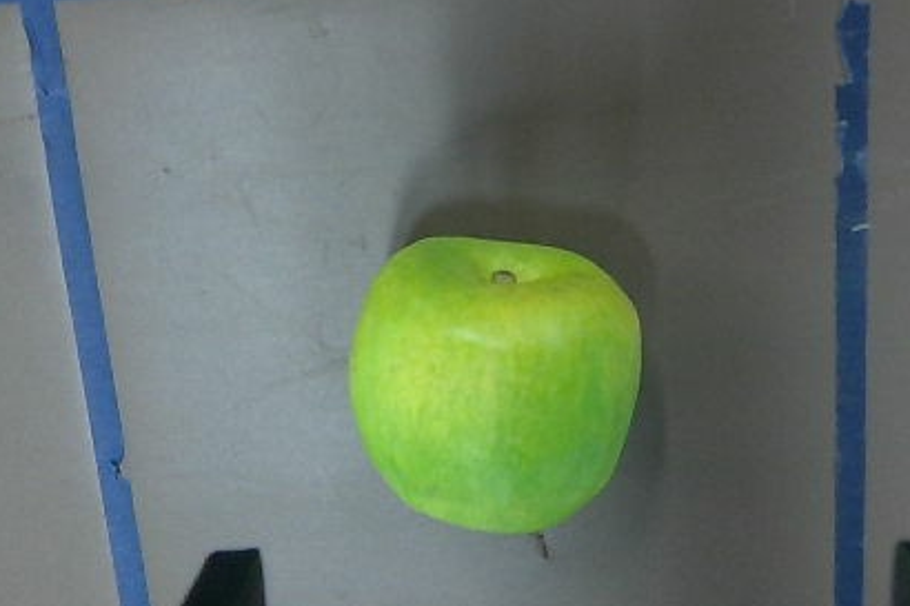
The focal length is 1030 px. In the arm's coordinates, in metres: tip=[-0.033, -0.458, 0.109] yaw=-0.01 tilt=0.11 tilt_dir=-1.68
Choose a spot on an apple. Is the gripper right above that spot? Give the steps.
Apple: at (493, 378)
Spot straight below the gripper: (547, 355)
Offset right in the picture ≈ -0.013 m
Offset up in the picture ≈ -0.005 m
Picture right, in the arm's axes = (cos(yaw), sin(yaw)) = (cos(-0.01), sin(-0.01)) = (1.000, -0.010)
Picture up, in the arm's axes = (-sin(yaw), cos(yaw)) = (0.010, 1.000)
Move = offset right × picture right + offset up × picture up = -0.013 × (1.000, -0.010) + (-0.005) × (0.010, 1.000) = (-0.013, -0.005) m
Goal = tip + move = (-0.033, -0.458) + (-0.013, -0.005) = (-0.046, -0.463) m
Distance to move = √((-0.013)² + (-0.005)²) = 0.014 m
Lined up (within 0.02 m)? 0.014 < 0.02, so yes
